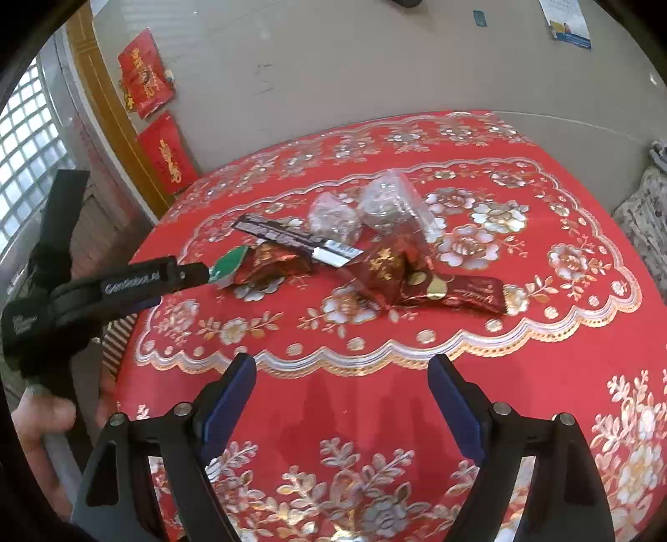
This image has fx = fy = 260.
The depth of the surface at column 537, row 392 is 118 mm.
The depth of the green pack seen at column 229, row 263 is 250 mm.
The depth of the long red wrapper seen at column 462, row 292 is 169 mm.
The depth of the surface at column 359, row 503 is 109 mm.
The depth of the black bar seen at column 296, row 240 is 227 mm.
